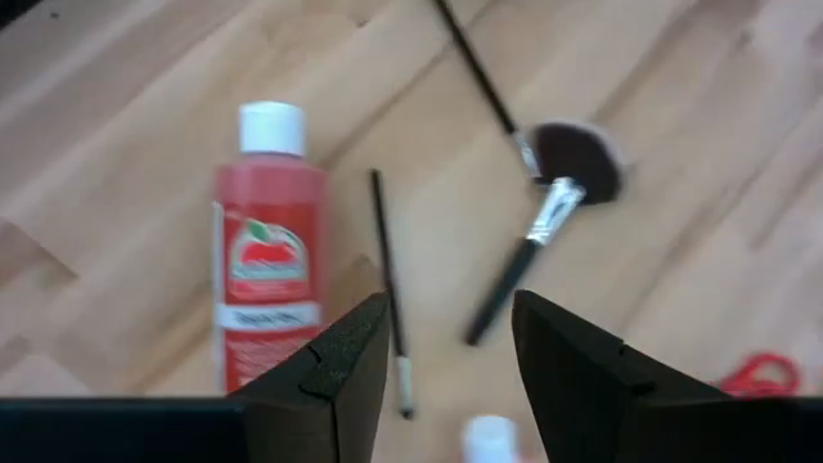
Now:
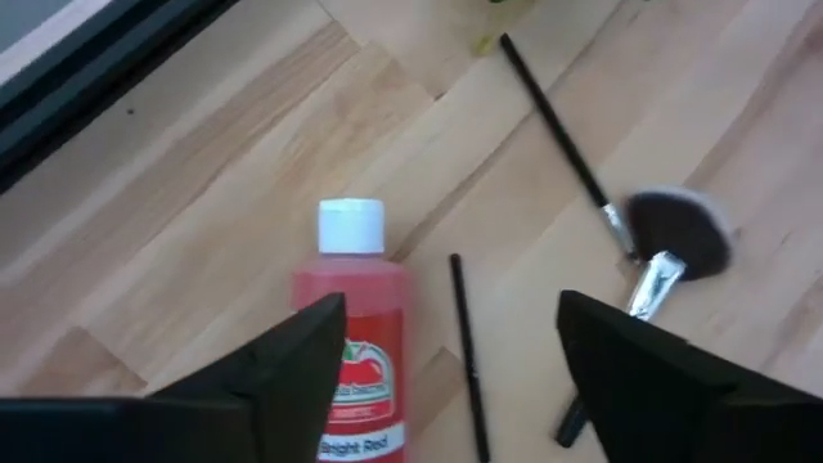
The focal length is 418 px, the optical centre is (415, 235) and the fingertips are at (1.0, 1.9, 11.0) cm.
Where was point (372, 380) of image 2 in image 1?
[286, 261]
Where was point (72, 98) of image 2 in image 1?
out of view
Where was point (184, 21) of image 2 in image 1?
out of view
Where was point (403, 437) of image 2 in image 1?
[318, 318]
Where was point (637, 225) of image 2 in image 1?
[543, 152]
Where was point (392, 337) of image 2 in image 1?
[306, 226]
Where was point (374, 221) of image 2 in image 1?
[292, 125]
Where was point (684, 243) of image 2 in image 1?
[583, 171]
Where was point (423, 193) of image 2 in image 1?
[346, 112]
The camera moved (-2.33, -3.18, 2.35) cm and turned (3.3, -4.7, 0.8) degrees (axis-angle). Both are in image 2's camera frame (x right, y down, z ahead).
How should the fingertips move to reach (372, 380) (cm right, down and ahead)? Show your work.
Match in image 1: (286, 261)
Lens distortion: small
Without the rotation = (286, 261) rotated by (-3.3, 4.7, -0.8) degrees = (323, 286)
Parallax in y = 286 - 380 = -94 px
Pixels from centre = 286 - 235 = 51 px
Depth = (focal length · move down - pixels from centre · move ahead) / parallax = (418 · (-3.18) - 51 · 2.35) / (-94) = (-1329.24 - 119.85) / (-94) = -1449.09 / (-94) = 15.4 cm
Right of the camera = (x - centre x) · depth / focal length = (372 - 415) · 15.4 / 418 = -1.6 cm
Down from the camera = (y - centre y) · depth / focal length = (380 - 235) · 15.4 / 418 = 5.3 cm
Offset = (right, down, depth) - fingertips = (-1.6, 5.3, 15.4) - (1.0, 1.9, 11.0) = (-2.6, 3.4, 4.4) cm
Between the fingers? no
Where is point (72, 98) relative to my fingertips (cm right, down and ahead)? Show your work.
Match in image 1: out of view, so can't triangulate
Estimated depth ≈ 16.4 cm
Right of the camera ≈ -13.6 cm
Down from the camera ≈ -5.5 cm
Offset = (right, down, depth) - fingertips = (-13.6, -5.5, 16.4) - (1.0, 1.9, 11.0) = (-14.6, -7.4, 5.4) cm
Between the fingers? no
